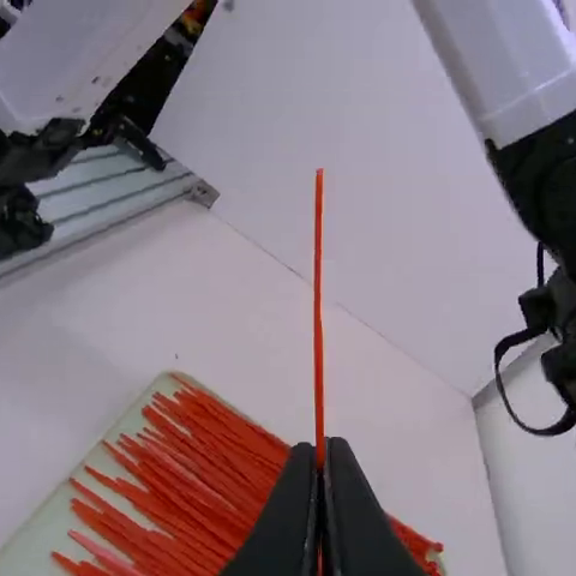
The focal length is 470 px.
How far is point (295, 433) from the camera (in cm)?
54.1
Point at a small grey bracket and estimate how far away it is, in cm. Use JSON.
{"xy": [201, 192], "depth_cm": 82.5}
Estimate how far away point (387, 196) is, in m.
0.789
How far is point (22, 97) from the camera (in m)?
0.293
